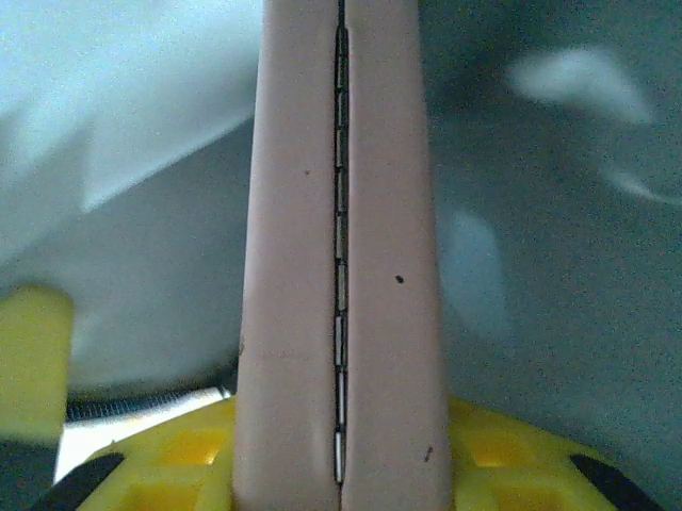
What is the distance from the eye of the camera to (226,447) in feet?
0.21

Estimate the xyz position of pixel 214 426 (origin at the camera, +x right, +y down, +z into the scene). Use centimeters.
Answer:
(-2.3, 3.0, 7.1)

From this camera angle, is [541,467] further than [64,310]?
No

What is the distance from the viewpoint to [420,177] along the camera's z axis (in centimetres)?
6.5

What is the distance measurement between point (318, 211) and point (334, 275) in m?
0.01

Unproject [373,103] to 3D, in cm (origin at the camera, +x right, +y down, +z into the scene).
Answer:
(0.5, -2.4, 6.8)

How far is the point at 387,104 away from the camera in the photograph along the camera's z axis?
0.222 feet

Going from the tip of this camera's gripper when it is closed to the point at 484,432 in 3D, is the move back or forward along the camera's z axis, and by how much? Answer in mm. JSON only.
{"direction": "back", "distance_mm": 25}

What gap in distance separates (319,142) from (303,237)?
0.02 metres

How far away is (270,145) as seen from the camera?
6.6 cm

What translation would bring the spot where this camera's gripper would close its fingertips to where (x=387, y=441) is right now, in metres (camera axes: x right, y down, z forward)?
(0.005, -0.011, -0.040)

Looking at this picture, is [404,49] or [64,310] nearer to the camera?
[404,49]

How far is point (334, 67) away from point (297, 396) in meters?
0.05

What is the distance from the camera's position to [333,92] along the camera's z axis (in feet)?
0.23

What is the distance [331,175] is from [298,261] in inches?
0.59

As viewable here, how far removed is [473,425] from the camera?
0.07m

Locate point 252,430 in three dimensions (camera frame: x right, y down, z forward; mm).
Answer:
(-12, 23, 54)

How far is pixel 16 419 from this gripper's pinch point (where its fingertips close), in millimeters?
83

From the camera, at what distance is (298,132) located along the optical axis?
2.63 inches

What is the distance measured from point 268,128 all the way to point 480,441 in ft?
0.20

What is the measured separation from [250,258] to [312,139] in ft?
0.07

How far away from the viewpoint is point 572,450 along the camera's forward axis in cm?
6.5

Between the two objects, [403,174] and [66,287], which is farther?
[66,287]

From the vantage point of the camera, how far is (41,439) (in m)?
0.11

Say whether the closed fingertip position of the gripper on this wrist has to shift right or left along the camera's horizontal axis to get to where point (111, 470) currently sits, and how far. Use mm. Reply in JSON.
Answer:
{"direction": "left", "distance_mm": 34}
